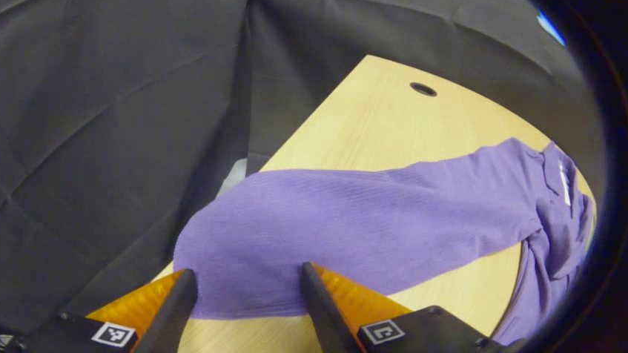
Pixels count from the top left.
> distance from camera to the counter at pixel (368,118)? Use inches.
12.7 inches
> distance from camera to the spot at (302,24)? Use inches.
25.7 inches
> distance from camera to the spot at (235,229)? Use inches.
6.1 inches
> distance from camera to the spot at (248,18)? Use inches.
26.9 inches
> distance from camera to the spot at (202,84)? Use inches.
25.3 inches
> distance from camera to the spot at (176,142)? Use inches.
24.9 inches
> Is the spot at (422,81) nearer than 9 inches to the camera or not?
no
